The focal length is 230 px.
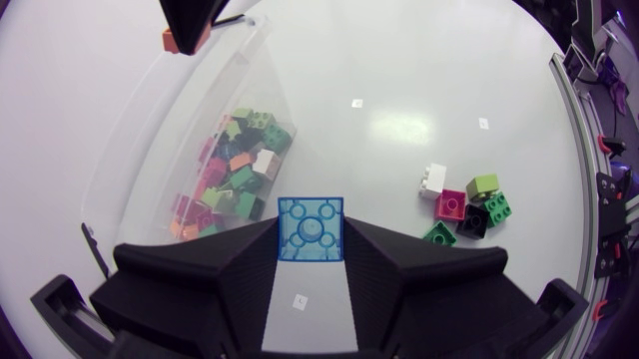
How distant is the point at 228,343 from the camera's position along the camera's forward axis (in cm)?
4.0

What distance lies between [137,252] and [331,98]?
33.4 cm

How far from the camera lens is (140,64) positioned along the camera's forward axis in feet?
1.27

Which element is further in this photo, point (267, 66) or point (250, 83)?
point (267, 66)

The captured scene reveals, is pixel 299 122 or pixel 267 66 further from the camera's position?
pixel 299 122

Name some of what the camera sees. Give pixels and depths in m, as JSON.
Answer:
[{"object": "translucent blue brick", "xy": [311, 228], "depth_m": 0.108}]

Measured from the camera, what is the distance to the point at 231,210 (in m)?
0.22

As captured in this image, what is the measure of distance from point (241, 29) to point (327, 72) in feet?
0.64

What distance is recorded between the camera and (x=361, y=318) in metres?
0.07

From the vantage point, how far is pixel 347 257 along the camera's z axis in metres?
0.09

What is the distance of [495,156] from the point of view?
0.752 feet

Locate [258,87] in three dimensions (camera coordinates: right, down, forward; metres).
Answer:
(-0.052, -0.076, 0.216)

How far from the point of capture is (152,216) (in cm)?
11.8

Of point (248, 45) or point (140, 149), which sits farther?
point (140, 149)

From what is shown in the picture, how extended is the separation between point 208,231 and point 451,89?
374 millimetres

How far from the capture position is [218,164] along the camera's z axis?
18.3 cm

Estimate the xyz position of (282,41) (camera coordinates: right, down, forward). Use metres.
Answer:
(-0.063, -0.273, 0.454)

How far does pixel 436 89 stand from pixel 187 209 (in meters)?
0.35
